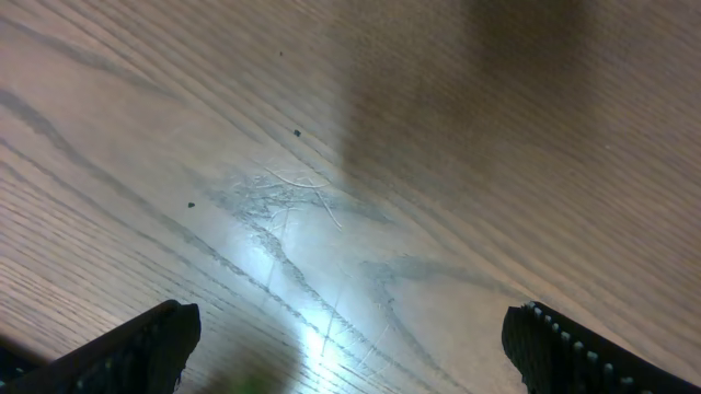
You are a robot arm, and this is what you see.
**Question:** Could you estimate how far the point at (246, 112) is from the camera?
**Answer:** 20.8 centimeters

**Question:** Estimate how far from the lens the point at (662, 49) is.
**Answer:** 19.2 centimeters

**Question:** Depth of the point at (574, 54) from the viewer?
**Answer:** 19.5 centimeters

